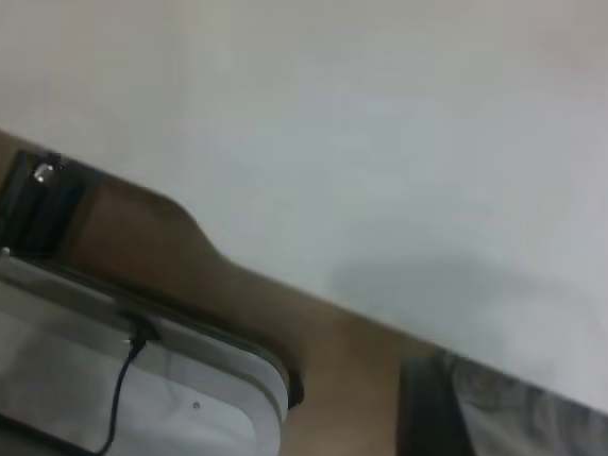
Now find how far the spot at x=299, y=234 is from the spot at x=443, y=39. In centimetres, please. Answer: 16.0
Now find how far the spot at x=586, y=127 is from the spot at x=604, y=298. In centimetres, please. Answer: 11.2
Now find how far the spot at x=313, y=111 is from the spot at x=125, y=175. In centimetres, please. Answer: 13.4
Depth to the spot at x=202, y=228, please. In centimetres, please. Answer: 43.6
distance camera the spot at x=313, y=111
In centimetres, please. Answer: 43.5
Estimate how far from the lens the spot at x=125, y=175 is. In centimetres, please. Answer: 43.8
